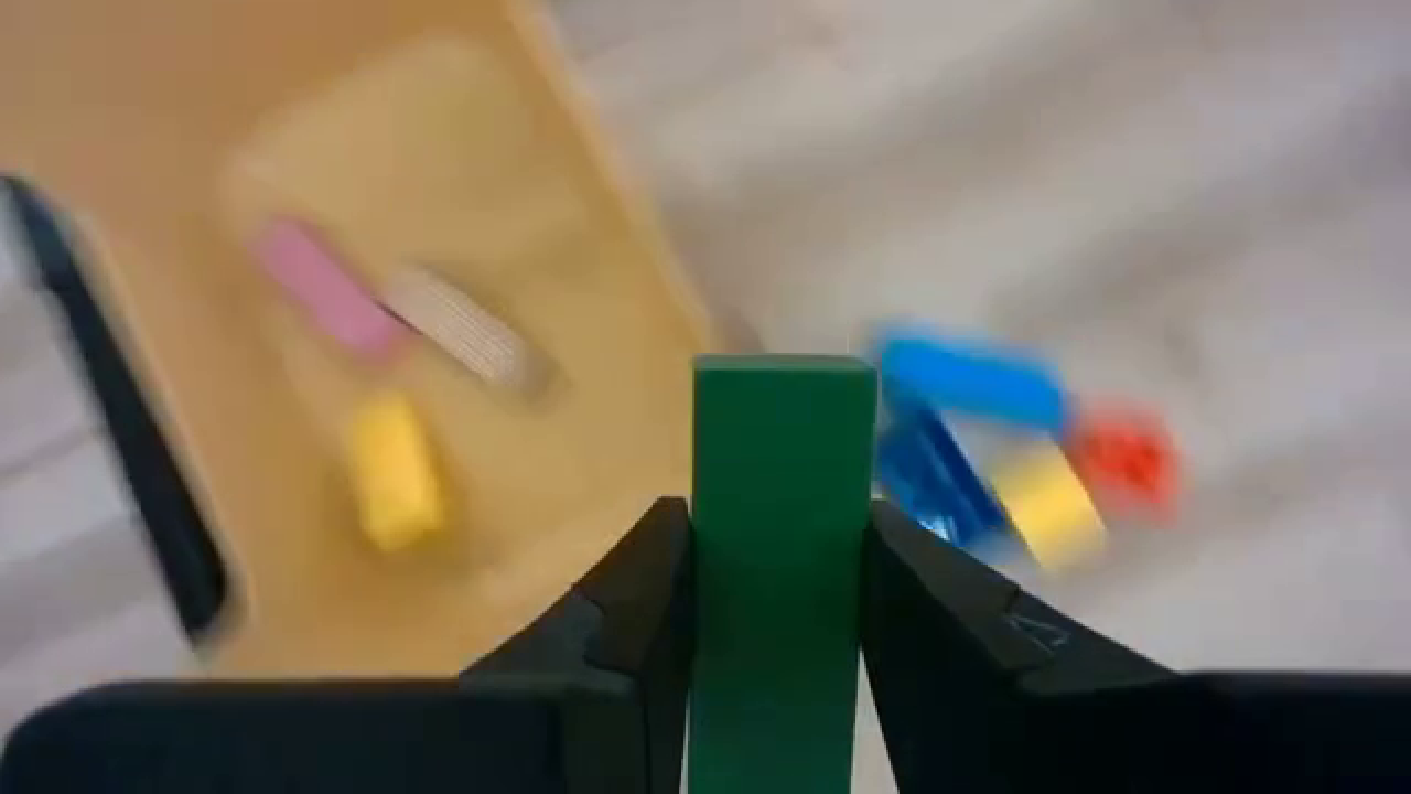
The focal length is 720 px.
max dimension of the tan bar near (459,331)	8.3 centimetres
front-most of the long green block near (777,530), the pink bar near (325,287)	the long green block
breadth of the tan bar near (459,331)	2.5 centimetres
